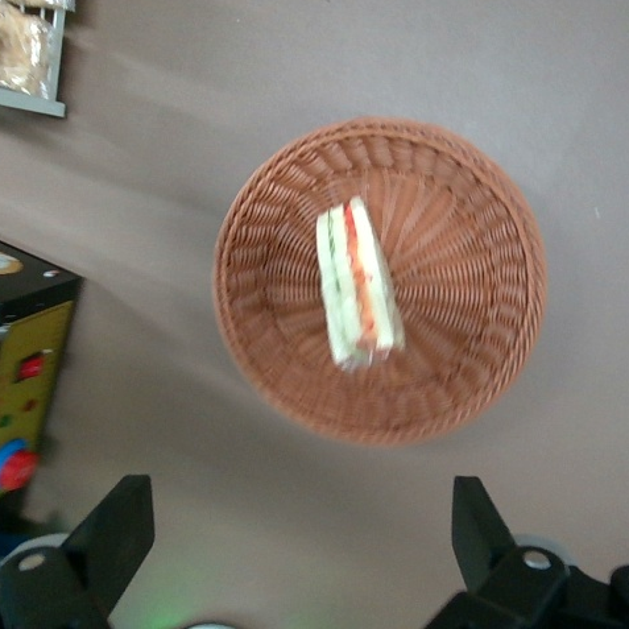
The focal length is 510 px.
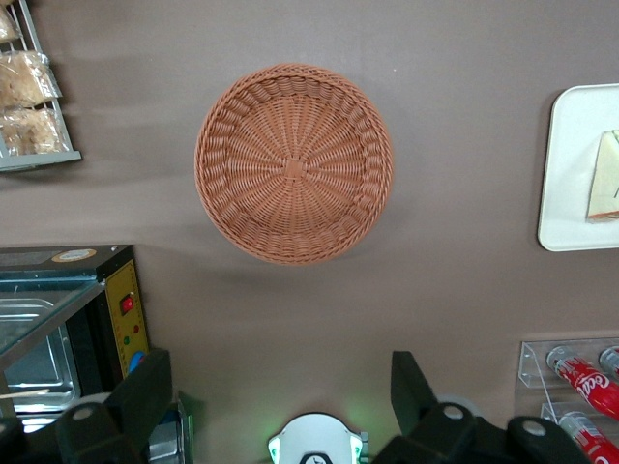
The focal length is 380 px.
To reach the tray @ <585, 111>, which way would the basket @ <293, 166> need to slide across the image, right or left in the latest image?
right
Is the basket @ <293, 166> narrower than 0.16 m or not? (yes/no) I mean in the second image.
no
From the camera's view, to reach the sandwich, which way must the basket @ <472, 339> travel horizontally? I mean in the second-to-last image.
left
